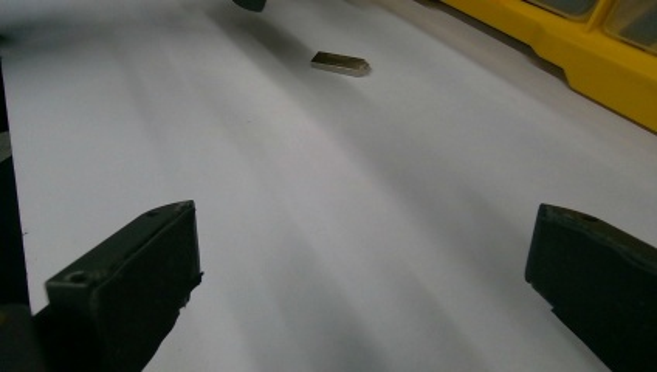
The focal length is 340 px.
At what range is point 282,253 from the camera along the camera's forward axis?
149mm

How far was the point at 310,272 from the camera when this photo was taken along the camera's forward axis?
0.142 metres

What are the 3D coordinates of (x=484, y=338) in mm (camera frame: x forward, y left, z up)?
(121, -57, -55)

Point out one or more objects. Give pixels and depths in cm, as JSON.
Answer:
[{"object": "stick", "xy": [338, 64], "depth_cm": 21.6}]

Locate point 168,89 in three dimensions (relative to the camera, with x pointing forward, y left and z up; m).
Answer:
(0.225, 0.107, 0.065)

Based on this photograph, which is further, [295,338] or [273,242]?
[273,242]

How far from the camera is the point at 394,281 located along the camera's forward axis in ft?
0.448

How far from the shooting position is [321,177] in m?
0.170

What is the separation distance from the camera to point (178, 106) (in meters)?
0.214

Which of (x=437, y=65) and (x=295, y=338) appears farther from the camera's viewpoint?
(x=437, y=65)

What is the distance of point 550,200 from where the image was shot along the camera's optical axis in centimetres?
15.0

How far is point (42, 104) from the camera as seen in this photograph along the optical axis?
0.228 meters

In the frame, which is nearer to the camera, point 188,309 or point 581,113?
point 188,309

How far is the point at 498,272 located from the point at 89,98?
266 mm

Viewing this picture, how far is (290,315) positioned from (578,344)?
104 millimetres

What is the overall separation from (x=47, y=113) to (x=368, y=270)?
9.20 inches

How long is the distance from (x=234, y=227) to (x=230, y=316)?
41mm

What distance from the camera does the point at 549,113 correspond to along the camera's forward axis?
179mm
